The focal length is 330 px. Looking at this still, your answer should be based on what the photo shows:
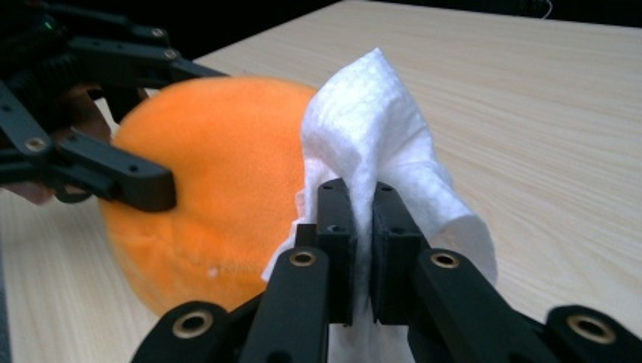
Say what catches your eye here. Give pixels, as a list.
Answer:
- white wipe (377,136)

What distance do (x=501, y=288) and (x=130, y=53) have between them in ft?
0.720

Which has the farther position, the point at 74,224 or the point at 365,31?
the point at 365,31

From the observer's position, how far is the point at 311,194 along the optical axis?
0.347 ft

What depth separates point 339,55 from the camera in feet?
1.414

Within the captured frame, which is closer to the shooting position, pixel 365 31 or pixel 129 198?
pixel 129 198

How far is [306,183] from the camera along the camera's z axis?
10.9cm

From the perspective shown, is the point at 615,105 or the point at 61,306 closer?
the point at 61,306

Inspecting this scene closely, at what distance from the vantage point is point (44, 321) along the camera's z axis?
19.1 centimetres

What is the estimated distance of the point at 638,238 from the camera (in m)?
0.175

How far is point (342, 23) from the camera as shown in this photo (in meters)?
0.532

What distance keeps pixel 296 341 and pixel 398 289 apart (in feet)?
0.115

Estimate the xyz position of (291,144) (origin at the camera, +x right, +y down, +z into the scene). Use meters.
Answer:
(-0.010, -0.013, 0.117)

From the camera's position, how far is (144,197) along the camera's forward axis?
3.94 inches

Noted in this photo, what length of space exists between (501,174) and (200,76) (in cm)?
20.0

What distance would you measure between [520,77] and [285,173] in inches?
12.24

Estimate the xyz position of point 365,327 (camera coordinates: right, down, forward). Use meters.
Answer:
(0.011, 0.037, 0.083)

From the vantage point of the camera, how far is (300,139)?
0.370ft
